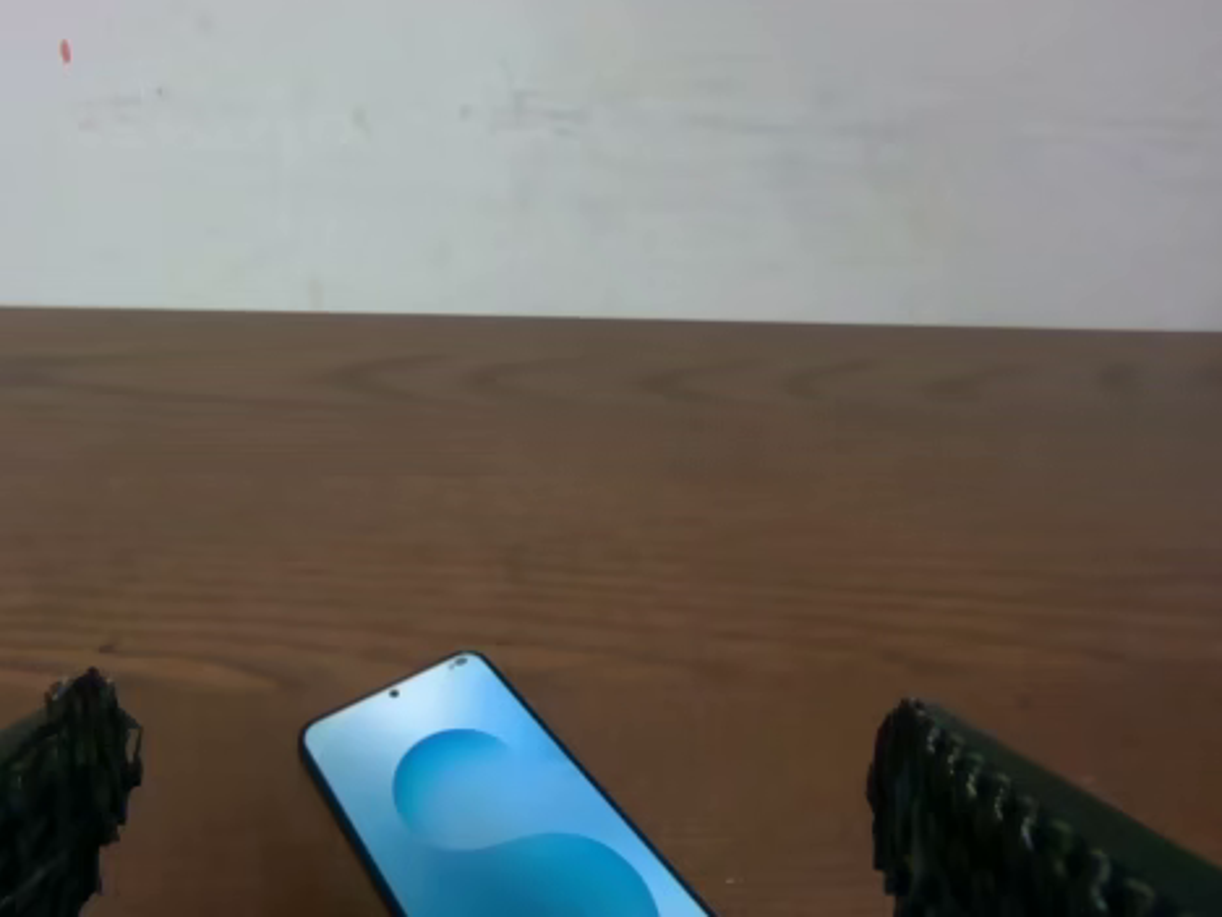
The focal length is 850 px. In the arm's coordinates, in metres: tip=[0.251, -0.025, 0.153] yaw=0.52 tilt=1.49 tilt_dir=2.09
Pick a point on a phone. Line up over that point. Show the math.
Phone: pixel (486, 829)
Going straight down, the gripper lands: below the picture
Offset right in the picture ≈ 0.005 m
Offset up in the picture ≈ 0.100 m
Picture right, in the arm's axes = (cos(yaw), sin(yaw)) = (cos(0.52), sin(0.52)) = (0.868, 0.497)
Picture up, in the arm's axes = (-sin(yaw), cos(yaw)) = (-0.497, 0.868)
Move = offset right · picture right + offset up · picture up = 0.005 · (0.868, 0.497) + 0.100 · (-0.497, 0.868) = (-0.045, 0.089) m
Target = tip + move = (0.251, -0.025) + (-0.045, 0.089) = (0.206, 0.064) m
Length of the move = √((-0.045)² + 0.089²) = 0.100 m
Lined up to begin with (within 0.02 m)? 0.100 ≥ 0.02, so no
